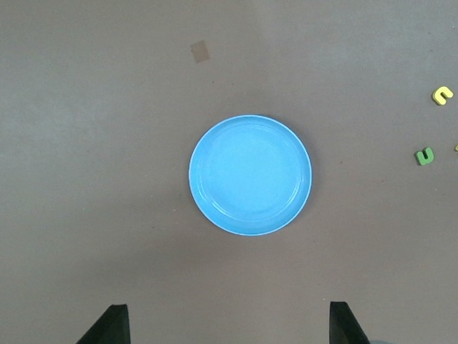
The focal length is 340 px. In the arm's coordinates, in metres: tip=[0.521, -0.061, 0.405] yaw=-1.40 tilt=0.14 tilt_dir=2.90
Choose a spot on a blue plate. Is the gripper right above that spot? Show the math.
Blue plate: at (251, 170)
Going straight down, the gripper lands at: (260, 166)
Error right in the picture ≈ -0.016 m
Error up in the picture ≈ -0.007 m
Picture right, in the arm's axes = (cos(yaw), sin(yaw)) = (cos(-1.40), sin(-1.40)) = (0.170, -0.985)
Picture up, in the arm's axes = (-sin(yaw), cos(yaw)) = (0.985, 0.170)
Move = error right · picture right + error up · picture up = -0.016 · (0.170, -0.985) + (-0.007) · (0.985, 0.170) = (-0.010, 0.015) m
New position = tip + move = (0.521, -0.061) + (-0.010, 0.015) = (0.511, -0.046) m
Distance to move = √((-0.010)² + 0.015²) = 0.018 m
Lined up (within 0.02 m)? 0.018 < 0.02, so yes
